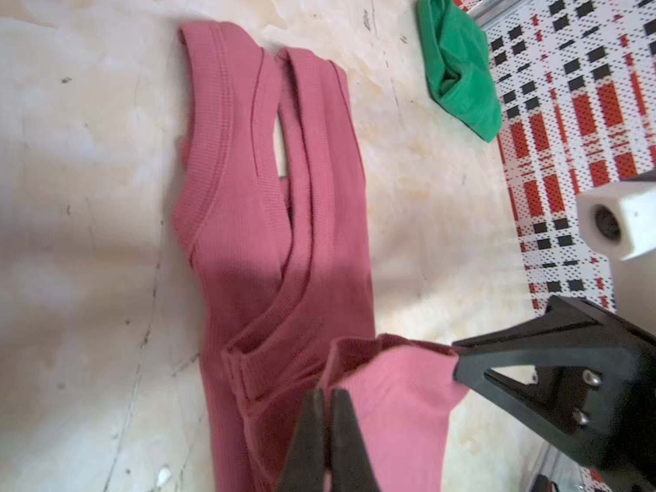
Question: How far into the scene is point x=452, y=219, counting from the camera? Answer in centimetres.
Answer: 38.1 cm

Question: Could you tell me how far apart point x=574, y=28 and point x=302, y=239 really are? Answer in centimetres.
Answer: 67.7 cm

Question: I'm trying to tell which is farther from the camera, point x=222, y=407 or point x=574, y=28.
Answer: point x=574, y=28

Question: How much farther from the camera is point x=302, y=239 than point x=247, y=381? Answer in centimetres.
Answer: 4.5 cm

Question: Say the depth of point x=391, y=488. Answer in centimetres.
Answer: 14.7 cm

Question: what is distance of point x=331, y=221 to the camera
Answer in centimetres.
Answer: 21.2 cm

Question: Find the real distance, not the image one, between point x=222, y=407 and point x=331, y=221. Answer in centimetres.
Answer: 12.5 cm

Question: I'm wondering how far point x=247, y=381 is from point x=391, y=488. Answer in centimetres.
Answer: 8.6 cm

